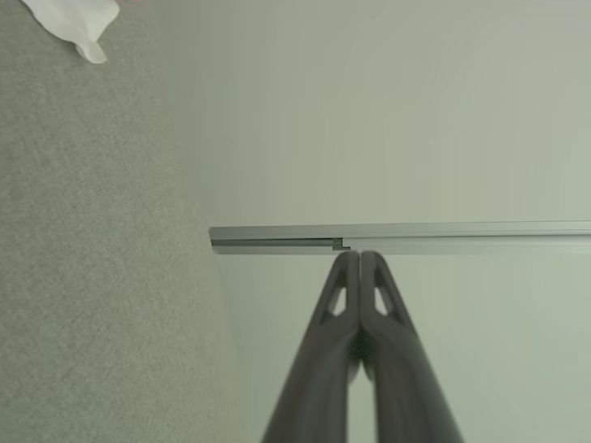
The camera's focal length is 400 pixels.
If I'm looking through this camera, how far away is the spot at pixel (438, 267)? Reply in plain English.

Somewhere near 736 mm.

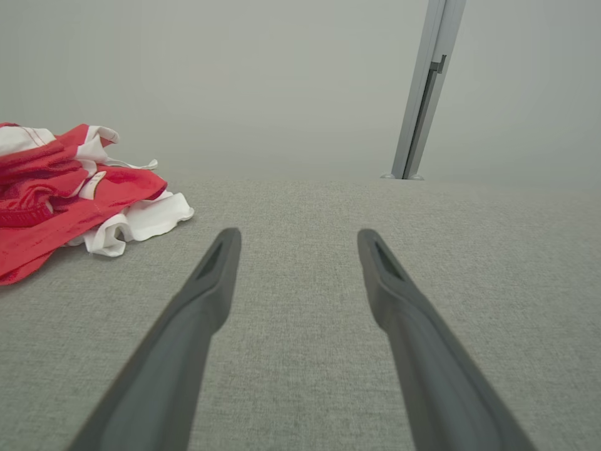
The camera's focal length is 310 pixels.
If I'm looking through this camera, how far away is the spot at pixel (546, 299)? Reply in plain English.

Somewhere near 234 mm.

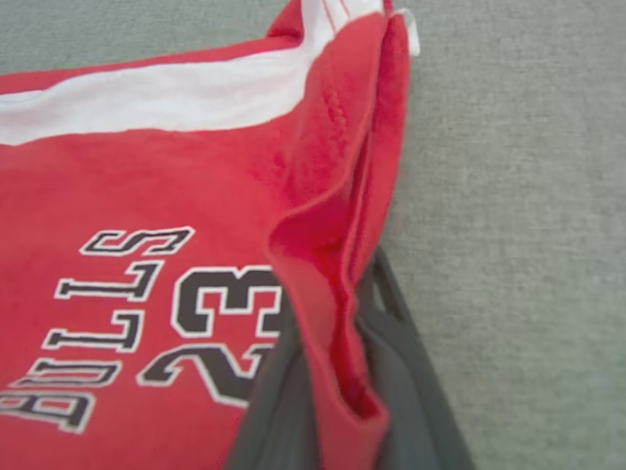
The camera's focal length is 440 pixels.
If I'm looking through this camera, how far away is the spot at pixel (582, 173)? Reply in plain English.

Somewhere near 126 mm.

